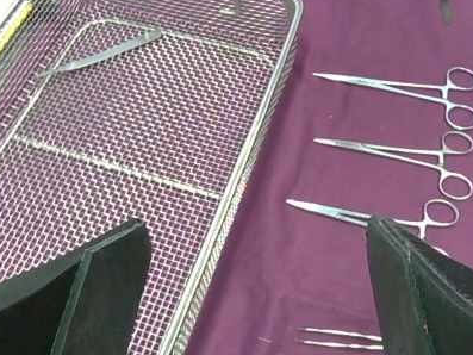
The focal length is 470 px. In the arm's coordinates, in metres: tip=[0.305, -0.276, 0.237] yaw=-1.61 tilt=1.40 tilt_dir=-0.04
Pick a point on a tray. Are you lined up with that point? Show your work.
Tray: at (30, 163)
Going straight down, the gripper lands at: (277, 347)
Gap right in the image ≈ -0.214 m
Gap up in the image ≈ 0.154 m
Image right, in the arm's axes = (cos(yaw), sin(yaw)) = (cos(-1.61), sin(-1.61)) = (-0.039, -0.999)
Image up, in the arm's axes = (-sin(yaw), cos(yaw)) = (0.999, -0.039)
Move = gap right · image right + gap up · image up = -0.214 · (-0.039, -0.999) + 0.154 · (0.999, -0.039) = (0.162, 0.208) m
New position = tip + move = (0.305, -0.276) + (0.162, 0.208) = (0.467, -0.068) m
Distance to move = √(0.162² + 0.208²) = 0.264 m
Lined up (within 0.02 m)? 0.264 ≥ 0.02, so no
